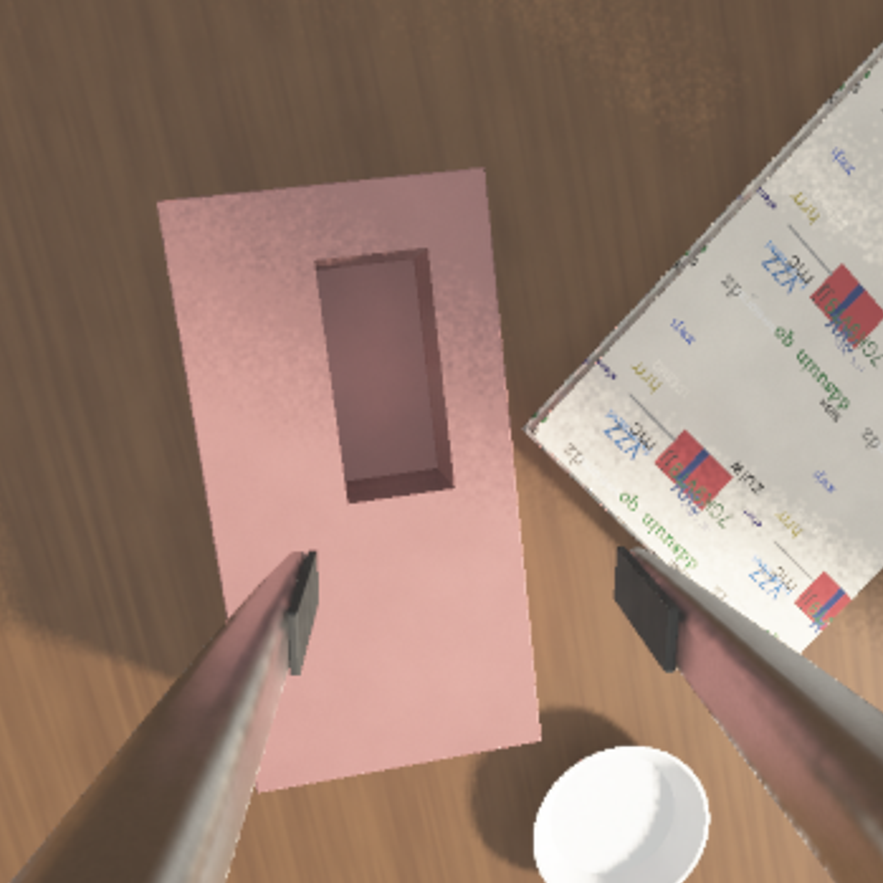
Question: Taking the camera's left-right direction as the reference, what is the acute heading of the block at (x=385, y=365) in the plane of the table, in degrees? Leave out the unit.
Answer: 84

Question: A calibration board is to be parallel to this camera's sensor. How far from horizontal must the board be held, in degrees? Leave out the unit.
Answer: 13

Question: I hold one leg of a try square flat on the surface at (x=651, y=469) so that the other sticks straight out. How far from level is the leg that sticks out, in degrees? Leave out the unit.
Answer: 90

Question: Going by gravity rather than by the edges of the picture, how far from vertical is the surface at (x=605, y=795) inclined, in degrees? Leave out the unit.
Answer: 90

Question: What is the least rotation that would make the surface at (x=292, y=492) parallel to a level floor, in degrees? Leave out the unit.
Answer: 0

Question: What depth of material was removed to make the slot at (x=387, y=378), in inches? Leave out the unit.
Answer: 1.3

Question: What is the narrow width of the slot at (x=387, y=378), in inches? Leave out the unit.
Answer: 1.3

